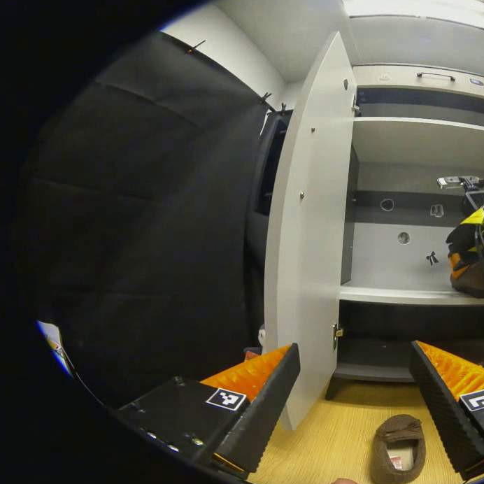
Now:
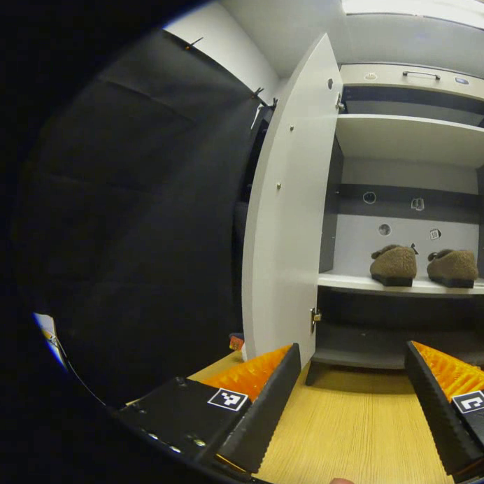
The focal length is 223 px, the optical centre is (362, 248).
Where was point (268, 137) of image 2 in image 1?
[289, 140]
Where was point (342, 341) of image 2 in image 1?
[363, 355]
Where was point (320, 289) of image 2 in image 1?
[342, 303]
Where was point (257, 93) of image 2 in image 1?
[265, 98]
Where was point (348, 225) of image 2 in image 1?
[366, 234]
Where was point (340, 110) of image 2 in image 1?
[355, 112]
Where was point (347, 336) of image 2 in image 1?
[369, 349]
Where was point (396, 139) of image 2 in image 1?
[414, 143]
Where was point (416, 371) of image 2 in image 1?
on the gripper
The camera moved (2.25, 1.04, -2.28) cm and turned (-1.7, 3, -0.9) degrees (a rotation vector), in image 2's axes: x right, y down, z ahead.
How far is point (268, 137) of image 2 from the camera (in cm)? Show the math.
In image 1: (289, 140)
Lens distortion: too large to triangulate
Depth by eye ≈ 19.5 cm
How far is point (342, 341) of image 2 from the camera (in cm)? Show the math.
In image 1: (363, 355)
Lens distortion: too large to triangulate
Depth by eye ≈ 46.3 cm
